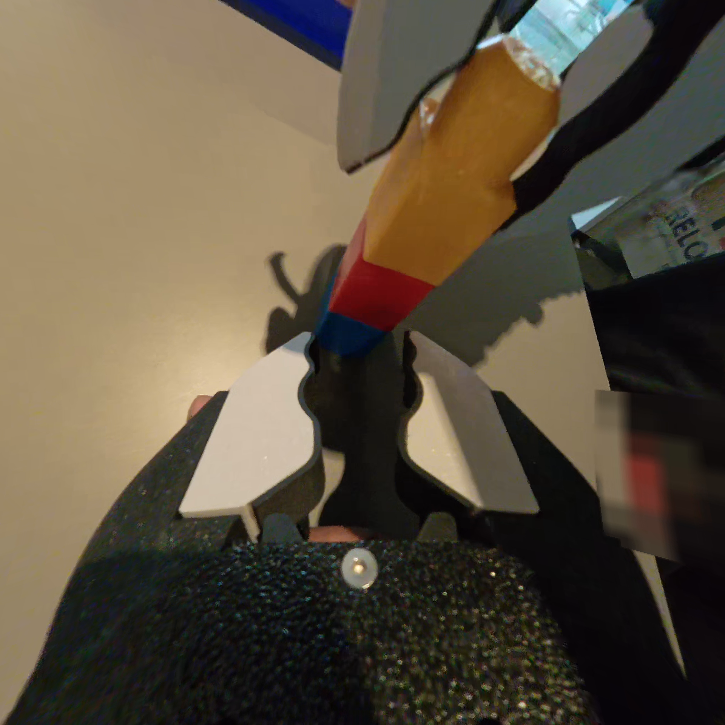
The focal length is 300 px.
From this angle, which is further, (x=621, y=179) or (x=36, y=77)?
(x=36, y=77)

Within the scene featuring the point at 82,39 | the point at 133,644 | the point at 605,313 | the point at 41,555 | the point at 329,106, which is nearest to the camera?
the point at 133,644

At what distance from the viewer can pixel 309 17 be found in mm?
271

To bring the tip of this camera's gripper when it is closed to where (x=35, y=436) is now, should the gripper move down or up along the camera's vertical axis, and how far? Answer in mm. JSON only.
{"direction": "down", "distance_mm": 37}

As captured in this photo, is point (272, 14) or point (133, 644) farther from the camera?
point (272, 14)

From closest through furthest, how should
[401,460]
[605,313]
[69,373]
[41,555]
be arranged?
1. [401,460]
2. [41,555]
3. [69,373]
4. [605,313]

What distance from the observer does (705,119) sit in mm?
68

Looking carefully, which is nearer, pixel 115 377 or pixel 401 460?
pixel 401 460

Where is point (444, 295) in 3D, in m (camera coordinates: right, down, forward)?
(0.062, -0.050, 0.228)

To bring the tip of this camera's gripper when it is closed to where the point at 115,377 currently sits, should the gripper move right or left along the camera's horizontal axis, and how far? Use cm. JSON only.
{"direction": "left", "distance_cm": 10.5}

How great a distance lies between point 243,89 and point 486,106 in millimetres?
240

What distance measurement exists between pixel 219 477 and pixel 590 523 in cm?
7.8

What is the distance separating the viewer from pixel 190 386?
13.9cm

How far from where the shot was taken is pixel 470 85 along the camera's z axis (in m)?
0.07

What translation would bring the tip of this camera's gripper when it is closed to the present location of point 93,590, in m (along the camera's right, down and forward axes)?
(-0.044, 0.047, -0.094)

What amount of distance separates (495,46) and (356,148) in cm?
3.7

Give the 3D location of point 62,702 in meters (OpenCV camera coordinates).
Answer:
(-0.038, 0.043, 0.039)

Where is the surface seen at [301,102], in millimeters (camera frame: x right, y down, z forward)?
(-49, -209, 245)

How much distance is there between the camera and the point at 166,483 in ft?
0.22

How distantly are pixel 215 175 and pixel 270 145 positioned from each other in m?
0.05

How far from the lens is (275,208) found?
0.20m

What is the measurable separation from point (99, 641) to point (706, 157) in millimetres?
156

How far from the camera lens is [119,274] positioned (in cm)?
14.4

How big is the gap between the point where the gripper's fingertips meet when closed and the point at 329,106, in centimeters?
23.9

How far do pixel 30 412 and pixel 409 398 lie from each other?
5.58 inches

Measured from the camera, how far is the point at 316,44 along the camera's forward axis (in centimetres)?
28.5

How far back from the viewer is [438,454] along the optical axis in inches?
2.93
